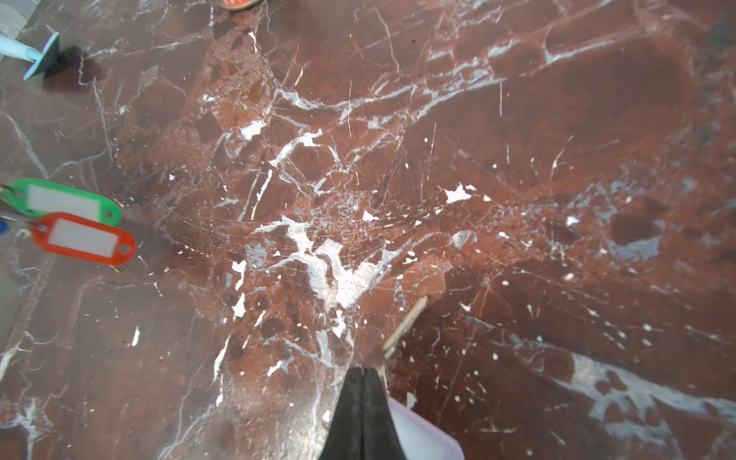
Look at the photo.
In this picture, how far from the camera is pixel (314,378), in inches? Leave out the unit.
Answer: 5
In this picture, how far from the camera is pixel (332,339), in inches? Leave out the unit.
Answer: 5
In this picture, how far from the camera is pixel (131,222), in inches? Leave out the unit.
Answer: 8
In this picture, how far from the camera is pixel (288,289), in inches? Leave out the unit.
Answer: 6
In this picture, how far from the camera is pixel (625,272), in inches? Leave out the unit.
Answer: 4
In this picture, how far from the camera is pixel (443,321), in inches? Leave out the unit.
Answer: 5
